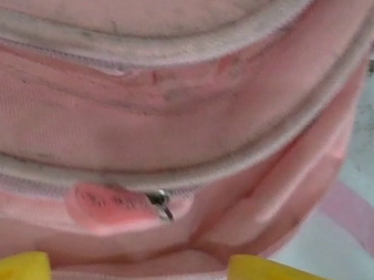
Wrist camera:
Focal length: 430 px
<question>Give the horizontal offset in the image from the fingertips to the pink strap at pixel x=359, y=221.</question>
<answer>right by 0.151 m</answer>
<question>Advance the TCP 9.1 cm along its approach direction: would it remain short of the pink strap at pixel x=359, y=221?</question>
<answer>yep</answer>
